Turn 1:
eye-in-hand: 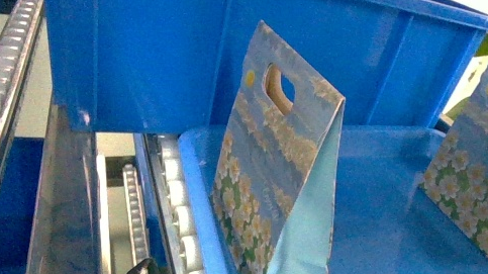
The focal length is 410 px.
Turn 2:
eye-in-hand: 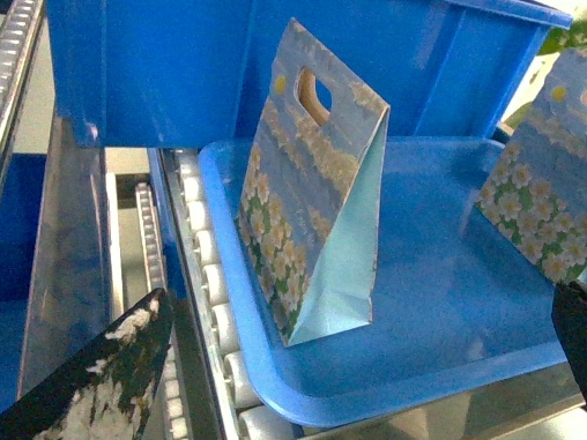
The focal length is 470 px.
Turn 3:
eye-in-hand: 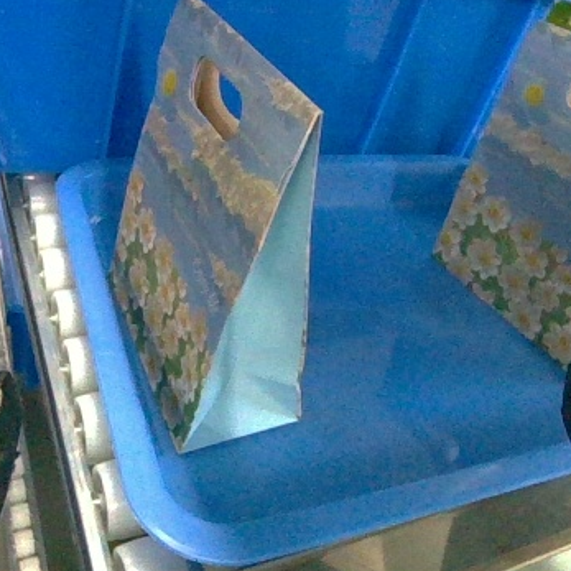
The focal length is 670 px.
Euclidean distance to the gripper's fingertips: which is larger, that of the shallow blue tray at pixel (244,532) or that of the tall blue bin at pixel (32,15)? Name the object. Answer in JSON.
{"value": "tall blue bin"}
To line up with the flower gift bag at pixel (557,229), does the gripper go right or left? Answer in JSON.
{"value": "right"}
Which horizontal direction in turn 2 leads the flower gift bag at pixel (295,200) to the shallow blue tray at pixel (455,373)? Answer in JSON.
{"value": "right"}
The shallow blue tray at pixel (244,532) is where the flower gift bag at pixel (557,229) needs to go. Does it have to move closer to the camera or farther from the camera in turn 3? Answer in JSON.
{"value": "closer"}
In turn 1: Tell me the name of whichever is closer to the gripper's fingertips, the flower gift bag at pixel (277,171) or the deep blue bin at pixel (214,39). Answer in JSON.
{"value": "flower gift bag"}
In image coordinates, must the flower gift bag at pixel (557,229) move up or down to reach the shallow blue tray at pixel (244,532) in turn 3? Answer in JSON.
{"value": "down"}
